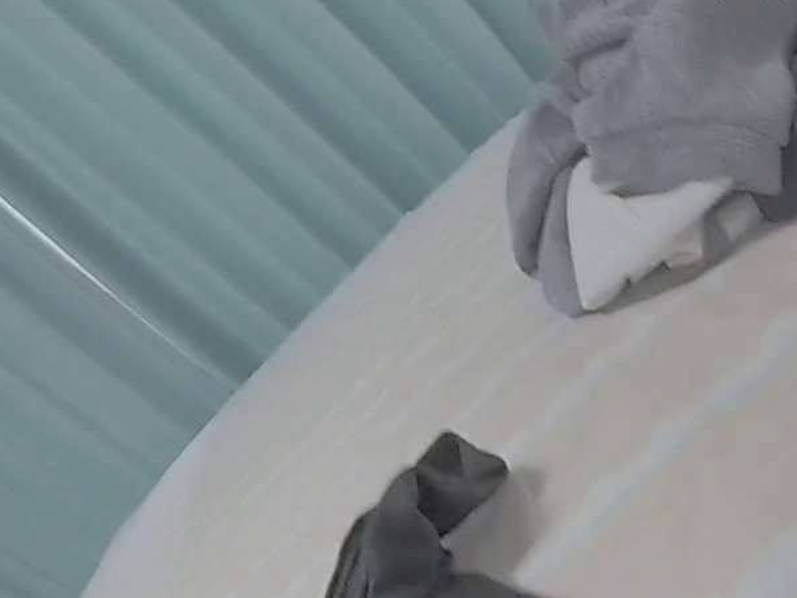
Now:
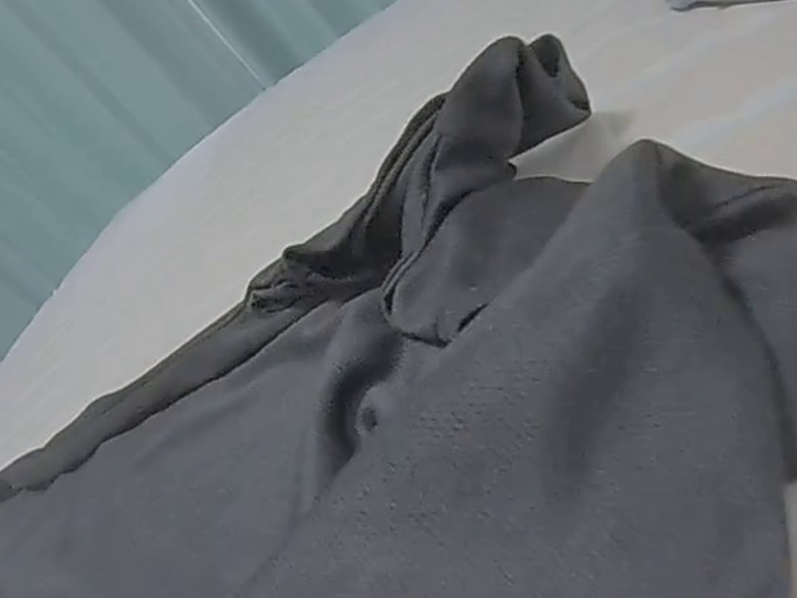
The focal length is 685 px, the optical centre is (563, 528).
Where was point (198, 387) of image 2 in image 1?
out of view
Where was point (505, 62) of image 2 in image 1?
[407, 497]
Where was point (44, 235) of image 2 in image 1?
[51, 555]
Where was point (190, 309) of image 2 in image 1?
out of view
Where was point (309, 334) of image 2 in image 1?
out of view
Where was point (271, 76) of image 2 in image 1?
[234, 376]
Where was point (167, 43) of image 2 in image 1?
[132, 362]
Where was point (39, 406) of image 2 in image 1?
out of view
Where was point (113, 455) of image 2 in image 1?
out of view
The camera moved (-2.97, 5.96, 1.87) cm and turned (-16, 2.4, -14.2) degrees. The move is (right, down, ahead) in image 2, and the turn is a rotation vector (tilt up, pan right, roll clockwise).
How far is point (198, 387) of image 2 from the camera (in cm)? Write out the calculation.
Same point in image 1: out of view, so can't triangulate
Estimated depth ~ 30.1 cm
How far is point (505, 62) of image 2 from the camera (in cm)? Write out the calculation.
Same point in image 1: (407, 497)
Lens distortion: too large to triangulate
Estimated depth ~ 18.6 cm
